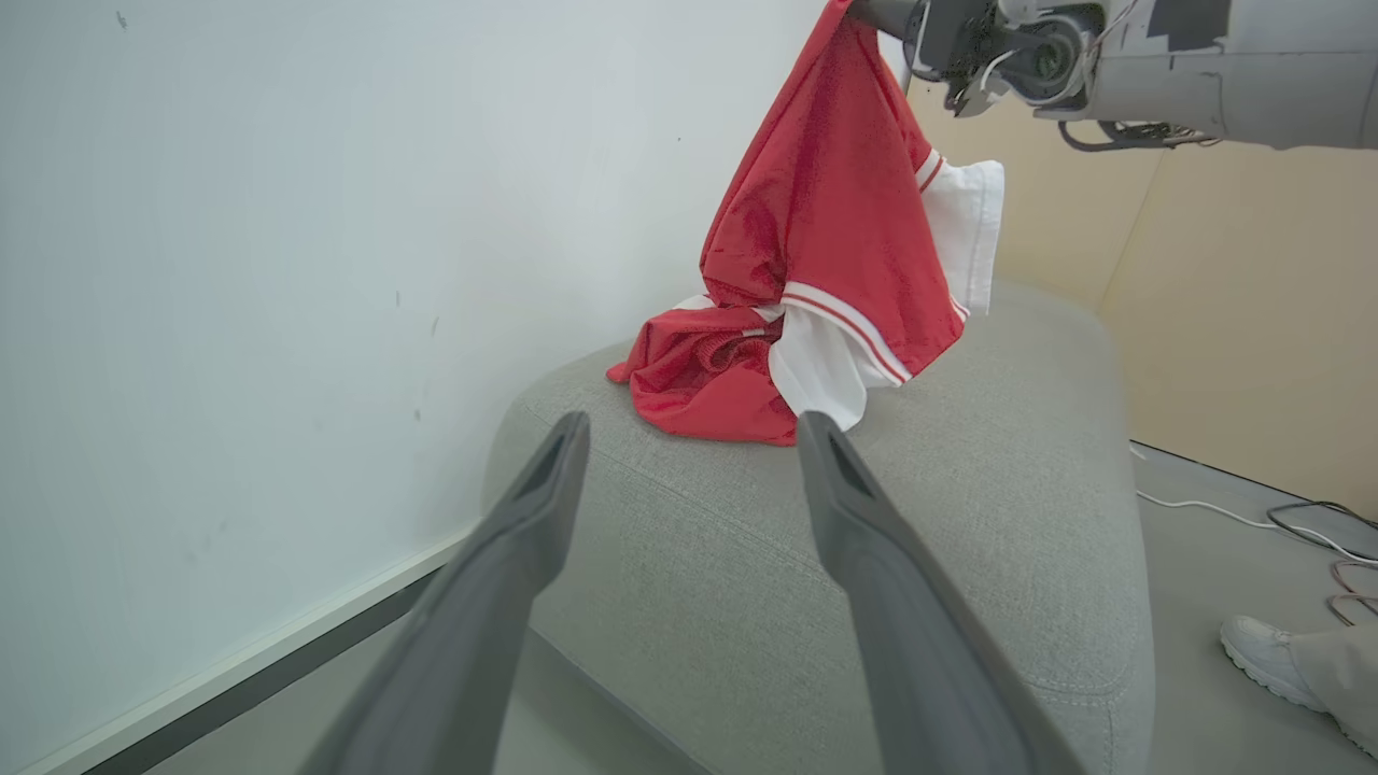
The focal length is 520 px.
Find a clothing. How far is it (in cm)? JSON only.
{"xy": [830, 313], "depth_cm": 37.6}
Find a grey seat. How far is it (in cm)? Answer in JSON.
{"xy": [691, 609], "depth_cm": 38.0}
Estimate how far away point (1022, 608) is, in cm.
31.8
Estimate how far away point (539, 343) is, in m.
0.666
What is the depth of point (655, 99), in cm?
67.1
